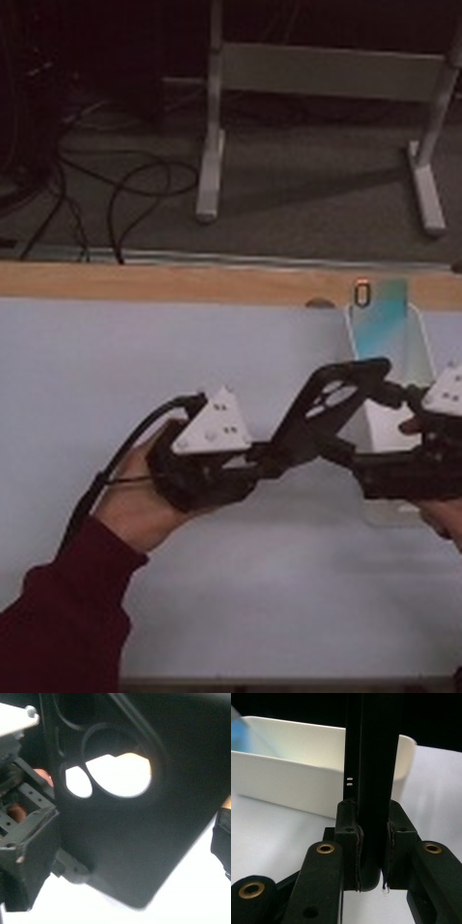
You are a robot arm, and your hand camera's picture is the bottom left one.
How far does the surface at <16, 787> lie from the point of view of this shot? 18.2 centimetres from the camera.
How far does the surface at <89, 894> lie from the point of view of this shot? 31.0 centimetres from the camera.
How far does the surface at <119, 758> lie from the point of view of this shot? 66.3 centimetres from the camera.
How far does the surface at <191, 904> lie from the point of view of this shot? 29.0 centimetres from the camera.
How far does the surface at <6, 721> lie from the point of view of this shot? 14.0 centimetres from the camera.
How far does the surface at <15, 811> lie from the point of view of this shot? 18.7 centimetres from the camera.
